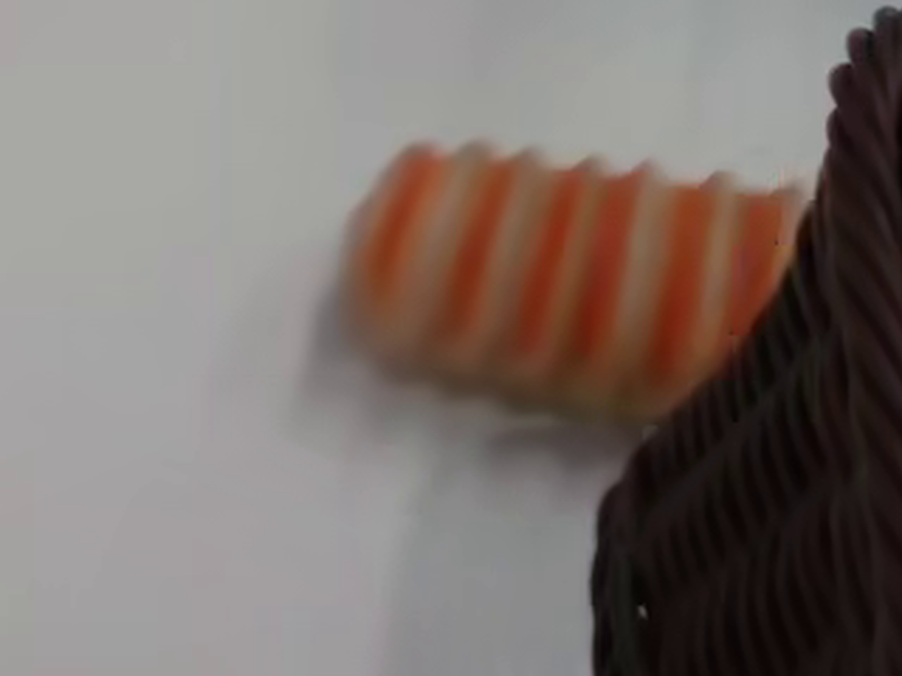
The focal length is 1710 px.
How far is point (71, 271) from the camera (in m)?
0.47
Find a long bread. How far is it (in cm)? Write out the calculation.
Position in the image: (567, 268)
Endpoints: (550, 409), (582, 161)
Size in the image = √((582 - 550)² + (409 - 161)²) = 250 px
Real size ≈ 6.8 cm
Distance = focal length · real size / size in the image = 1710 · 6.8 / 250 = 46.5 cm
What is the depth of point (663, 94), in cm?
52.3
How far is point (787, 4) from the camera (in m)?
0.55
